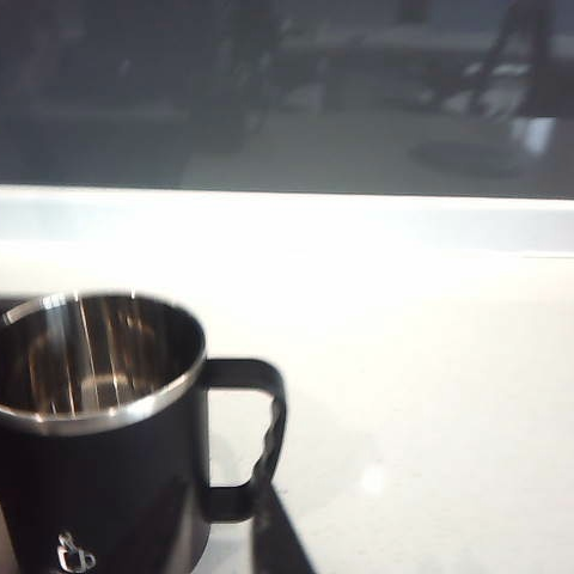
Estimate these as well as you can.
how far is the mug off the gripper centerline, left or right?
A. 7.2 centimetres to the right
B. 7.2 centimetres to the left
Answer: B
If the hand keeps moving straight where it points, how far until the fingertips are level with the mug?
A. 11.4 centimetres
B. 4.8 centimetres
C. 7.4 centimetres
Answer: A
